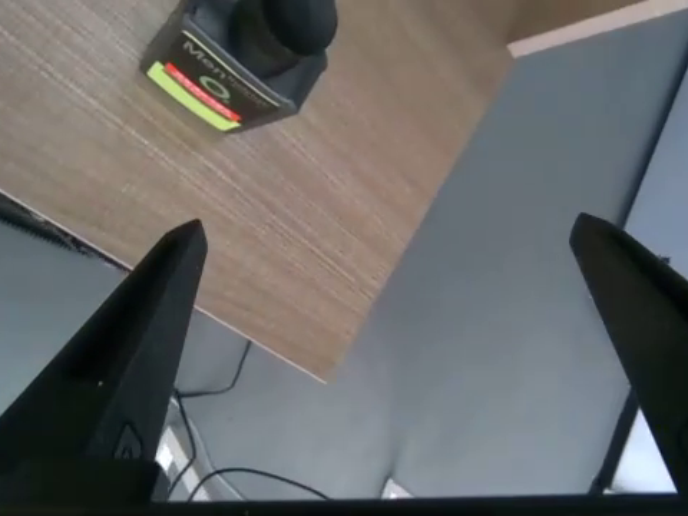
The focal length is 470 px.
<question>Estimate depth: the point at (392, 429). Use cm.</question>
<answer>I'd say 143.4 cm.</answer>
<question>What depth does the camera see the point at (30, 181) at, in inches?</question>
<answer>Its depth is about 9.8 in.</answer>
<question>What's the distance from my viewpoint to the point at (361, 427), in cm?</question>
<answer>The point at (361, 427) sits about 137.4 cm away.</answer>
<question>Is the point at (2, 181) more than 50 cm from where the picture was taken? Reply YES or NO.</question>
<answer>NO</answer>
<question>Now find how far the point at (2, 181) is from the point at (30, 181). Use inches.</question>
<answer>About 0.5 in, straight-line.</answer>
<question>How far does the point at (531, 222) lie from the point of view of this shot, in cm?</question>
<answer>The point at (531, 222) sits about 160.3 cm away.</answer>
